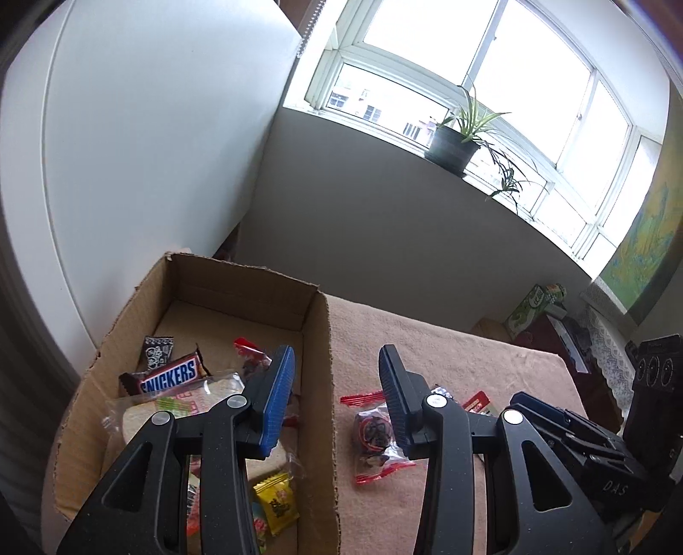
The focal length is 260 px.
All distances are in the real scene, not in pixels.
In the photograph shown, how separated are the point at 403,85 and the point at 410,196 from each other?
0.90 m

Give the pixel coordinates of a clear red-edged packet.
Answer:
[376, 435]

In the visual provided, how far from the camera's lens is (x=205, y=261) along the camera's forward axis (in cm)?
23.0

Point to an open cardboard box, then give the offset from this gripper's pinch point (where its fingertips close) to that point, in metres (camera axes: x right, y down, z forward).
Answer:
[318, 341], offset (-0.016, 0.017, 0.097)

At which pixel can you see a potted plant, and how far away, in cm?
[454,141], 59.7 cm

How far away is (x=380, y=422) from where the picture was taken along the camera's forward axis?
0.20 m

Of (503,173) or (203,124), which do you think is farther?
(503,173)

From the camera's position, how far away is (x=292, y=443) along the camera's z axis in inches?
7.25

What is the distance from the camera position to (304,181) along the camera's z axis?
0.68 metres

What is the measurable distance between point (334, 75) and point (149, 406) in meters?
1.46

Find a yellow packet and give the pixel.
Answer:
[278,505]

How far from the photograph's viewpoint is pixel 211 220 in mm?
446

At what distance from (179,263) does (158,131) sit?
139 mm

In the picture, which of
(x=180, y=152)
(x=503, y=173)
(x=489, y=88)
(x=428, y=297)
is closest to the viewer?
(x=180, y=152)

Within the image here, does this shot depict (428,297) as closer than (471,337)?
No

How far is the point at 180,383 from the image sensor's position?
0.546 ft

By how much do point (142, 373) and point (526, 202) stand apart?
80.53 inches

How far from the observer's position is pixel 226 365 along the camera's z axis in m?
0.22

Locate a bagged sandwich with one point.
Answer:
[141, 416]

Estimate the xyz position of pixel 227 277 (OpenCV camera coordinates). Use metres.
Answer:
(-0.107, -0.006, 0.242)

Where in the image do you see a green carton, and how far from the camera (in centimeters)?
(533, 309), 85.1 centimeters

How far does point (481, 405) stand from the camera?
0.28 meters

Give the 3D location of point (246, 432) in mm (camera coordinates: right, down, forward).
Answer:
(-27, 45, 66)
